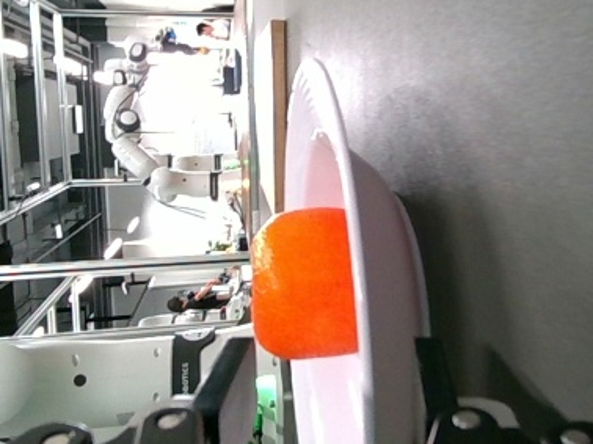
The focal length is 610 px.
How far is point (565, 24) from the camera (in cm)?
12.6
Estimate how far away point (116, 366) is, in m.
0.762
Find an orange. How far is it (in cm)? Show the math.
Pixel: (305, 281)
Opposite edges: (295, 210), (307, 357)
Span in the image = √((307 - 295)² + (357 - 210)²) = 147 px
Physical span ≈ 5.4 cm
Depth = focal length × physical span / span in the image = 610 × 5.4 / 147 = 22.4 cm
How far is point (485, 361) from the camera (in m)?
0.169
